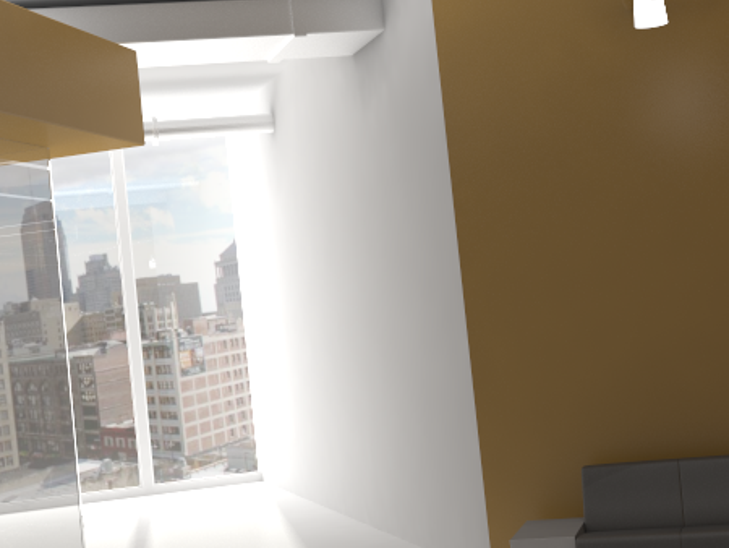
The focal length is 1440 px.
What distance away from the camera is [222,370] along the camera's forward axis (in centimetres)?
1775

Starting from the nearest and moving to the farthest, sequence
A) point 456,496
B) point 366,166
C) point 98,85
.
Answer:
point 98,85
point 456,496
point 366,166

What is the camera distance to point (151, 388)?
17.5 meters

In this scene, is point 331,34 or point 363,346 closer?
point 331,34

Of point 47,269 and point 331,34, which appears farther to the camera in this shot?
point 331,34

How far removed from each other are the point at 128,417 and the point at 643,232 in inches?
362

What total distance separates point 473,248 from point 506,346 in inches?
28.0

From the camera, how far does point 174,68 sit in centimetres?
1406

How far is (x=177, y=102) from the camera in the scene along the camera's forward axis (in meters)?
16.1

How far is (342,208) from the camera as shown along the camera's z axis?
13.0m

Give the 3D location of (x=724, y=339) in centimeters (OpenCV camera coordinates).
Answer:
(239, 43, 966)

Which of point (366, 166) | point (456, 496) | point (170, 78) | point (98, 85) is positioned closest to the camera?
point (98, 85)

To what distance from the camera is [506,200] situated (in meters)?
10.0

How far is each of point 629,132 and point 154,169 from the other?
9006 mm

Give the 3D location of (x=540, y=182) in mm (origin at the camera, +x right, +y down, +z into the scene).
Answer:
(1209, -633, 9962)

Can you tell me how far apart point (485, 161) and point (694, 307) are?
5.66 feet

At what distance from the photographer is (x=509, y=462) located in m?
10.0

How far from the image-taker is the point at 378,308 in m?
12.2

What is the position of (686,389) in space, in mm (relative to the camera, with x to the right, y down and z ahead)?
(2143, 771, 9721)

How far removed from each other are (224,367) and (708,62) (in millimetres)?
9378

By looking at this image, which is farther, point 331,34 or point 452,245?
point 331,34

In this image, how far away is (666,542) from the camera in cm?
868

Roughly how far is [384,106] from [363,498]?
12.5ft
